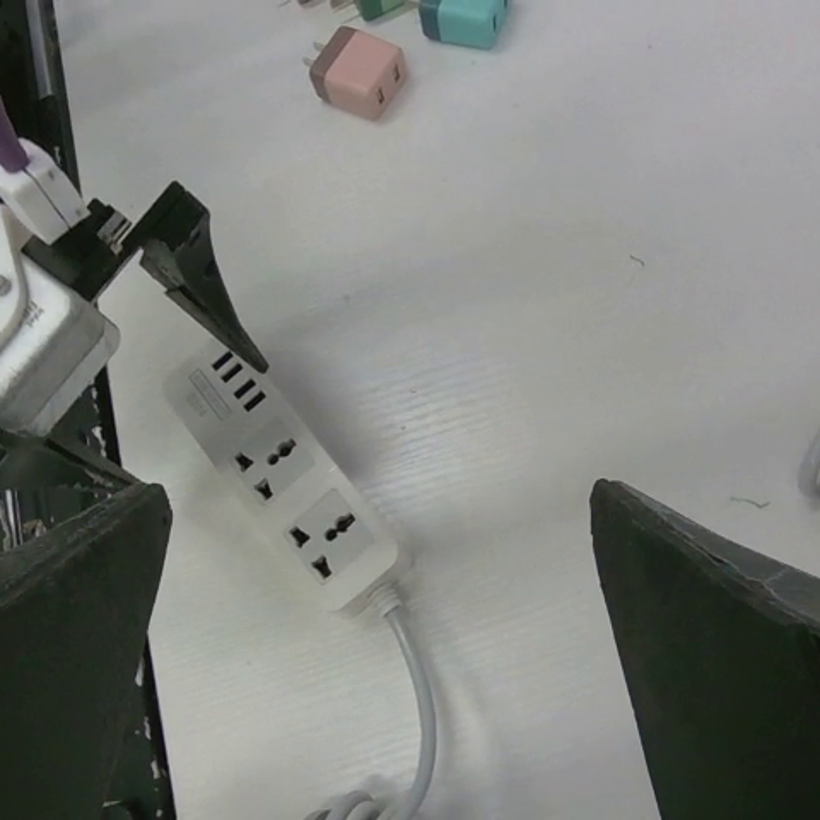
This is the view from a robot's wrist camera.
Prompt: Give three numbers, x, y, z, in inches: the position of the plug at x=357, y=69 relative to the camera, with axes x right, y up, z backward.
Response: (-0.6, 8.0, -17.2)

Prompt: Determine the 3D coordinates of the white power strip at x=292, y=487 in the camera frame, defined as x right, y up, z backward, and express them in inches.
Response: (-1.7, -1.4, -14.2)

